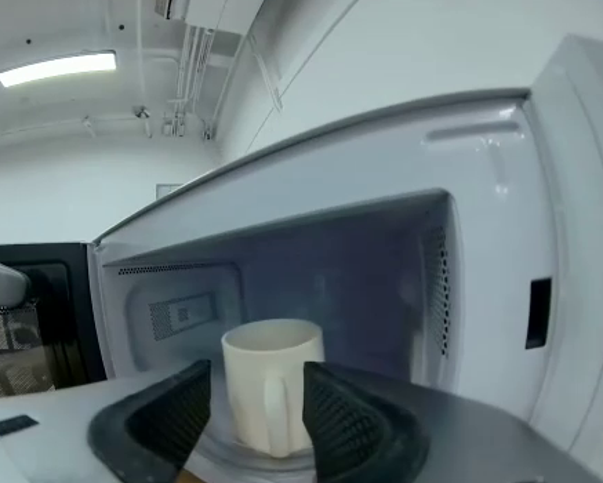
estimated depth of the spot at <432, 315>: 102 mm
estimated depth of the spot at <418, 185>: 66 mm
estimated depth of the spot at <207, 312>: 322 mm
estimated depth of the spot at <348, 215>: 90 mm
